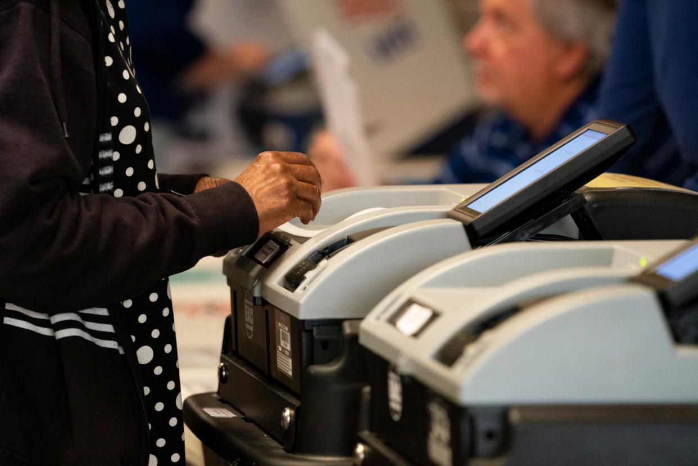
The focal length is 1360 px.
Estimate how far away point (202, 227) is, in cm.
156.1
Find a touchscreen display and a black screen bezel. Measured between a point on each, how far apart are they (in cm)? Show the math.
Touchscreen display: pixel (536, 171), depth: about 168.4 cm
Black screen bezel: pixel (547, 182), depth: about 164.5 cm
Difference across the image: about 1.6 cm
Depth difference = 168.4 - 164.5 = 3.9 cm
Straight-line distance = sqrt(difference across the image^2 + depth difference^2) = sqrt(1.6^2 + 3.9^2) = 4.2 cm
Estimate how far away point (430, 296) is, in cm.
147.2
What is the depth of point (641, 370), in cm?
135.4
